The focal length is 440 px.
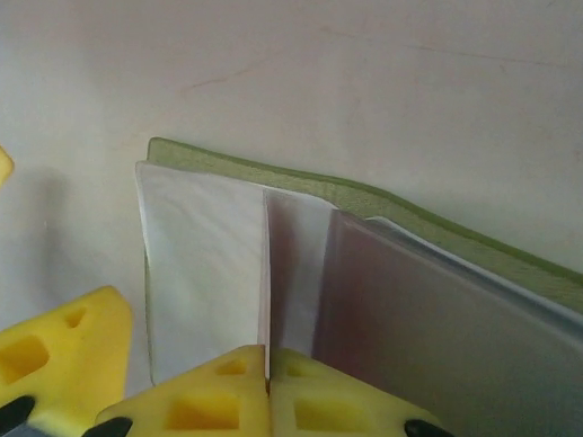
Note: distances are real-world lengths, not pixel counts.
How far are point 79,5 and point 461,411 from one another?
18.9cm

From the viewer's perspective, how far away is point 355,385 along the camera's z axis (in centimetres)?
7.5

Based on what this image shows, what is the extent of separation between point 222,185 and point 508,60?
0.280 feet

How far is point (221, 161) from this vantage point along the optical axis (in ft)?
0.458

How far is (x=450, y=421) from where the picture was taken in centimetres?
11.3

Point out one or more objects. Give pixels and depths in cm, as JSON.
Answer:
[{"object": "greyish sleeve leaf", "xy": [457, 336], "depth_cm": 10.6}]

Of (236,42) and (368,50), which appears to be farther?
(236,42)

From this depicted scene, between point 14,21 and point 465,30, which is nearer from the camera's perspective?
point 465,30

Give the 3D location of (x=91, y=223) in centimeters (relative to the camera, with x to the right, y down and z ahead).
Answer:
(-8.9, 0.2, 19.1)

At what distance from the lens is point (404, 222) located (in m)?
0.110

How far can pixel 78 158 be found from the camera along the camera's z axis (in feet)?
0.616

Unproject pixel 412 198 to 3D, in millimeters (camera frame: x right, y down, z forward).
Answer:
(29, -5, 108)

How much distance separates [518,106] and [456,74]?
0.56 inches

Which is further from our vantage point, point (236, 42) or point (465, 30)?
point (236, 42)

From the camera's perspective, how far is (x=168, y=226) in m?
0.161

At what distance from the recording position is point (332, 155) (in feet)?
0.386

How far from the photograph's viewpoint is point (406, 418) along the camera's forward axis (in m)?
0.066

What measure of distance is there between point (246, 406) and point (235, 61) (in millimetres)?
98
